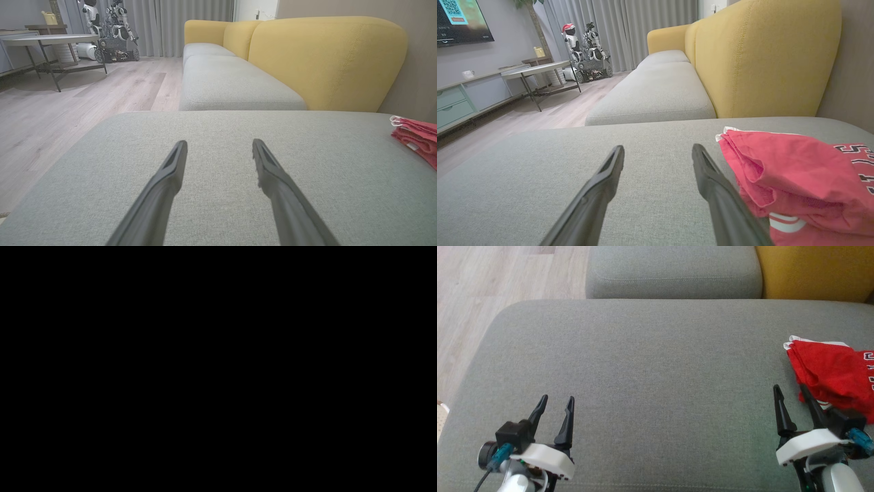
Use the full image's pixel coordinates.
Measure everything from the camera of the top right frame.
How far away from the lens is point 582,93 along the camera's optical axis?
2497mm

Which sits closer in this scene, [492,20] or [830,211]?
[830,211]

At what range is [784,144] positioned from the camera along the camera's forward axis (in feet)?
0.76

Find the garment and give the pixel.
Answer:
[795, 177]

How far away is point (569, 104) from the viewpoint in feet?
6.84

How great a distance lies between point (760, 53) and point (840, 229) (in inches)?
18.55

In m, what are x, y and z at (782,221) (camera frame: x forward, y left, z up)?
(0.175, -0.135, -0.091)

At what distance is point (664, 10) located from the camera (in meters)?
3.18

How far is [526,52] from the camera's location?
2.67 meters

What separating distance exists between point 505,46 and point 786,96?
3.38 metres

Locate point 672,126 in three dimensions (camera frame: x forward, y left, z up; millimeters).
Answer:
(455, -45, 29)

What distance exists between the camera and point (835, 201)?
0.15 metres

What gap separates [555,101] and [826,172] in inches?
107.00

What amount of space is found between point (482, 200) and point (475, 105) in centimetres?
230.6

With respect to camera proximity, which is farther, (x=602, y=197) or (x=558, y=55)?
(x=558, y=55)

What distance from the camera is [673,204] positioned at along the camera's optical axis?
0.795 feet

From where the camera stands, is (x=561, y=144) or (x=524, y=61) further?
(x=524, y=61)

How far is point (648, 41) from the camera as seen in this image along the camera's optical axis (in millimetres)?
2764
